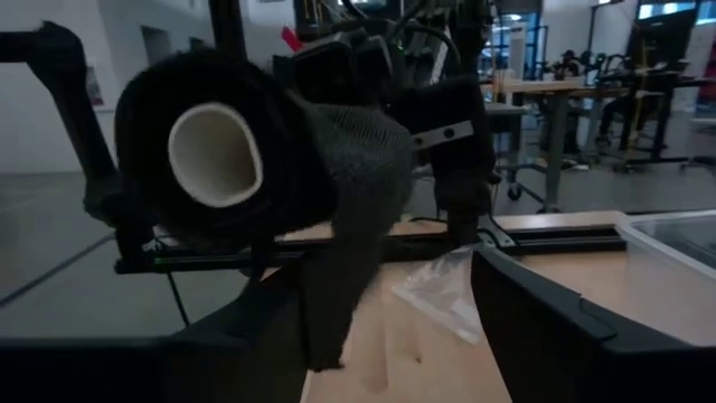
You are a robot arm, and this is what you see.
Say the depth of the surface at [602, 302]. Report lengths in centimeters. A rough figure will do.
~50 centimeters.

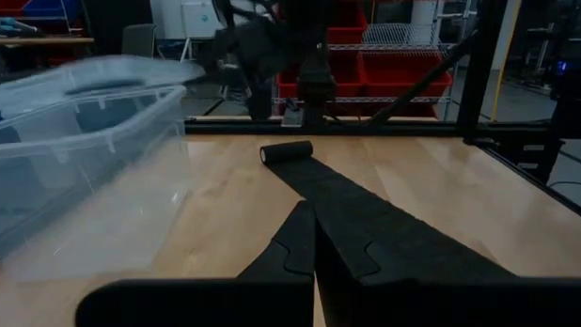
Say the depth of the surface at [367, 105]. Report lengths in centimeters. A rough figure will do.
~215 centimeters.

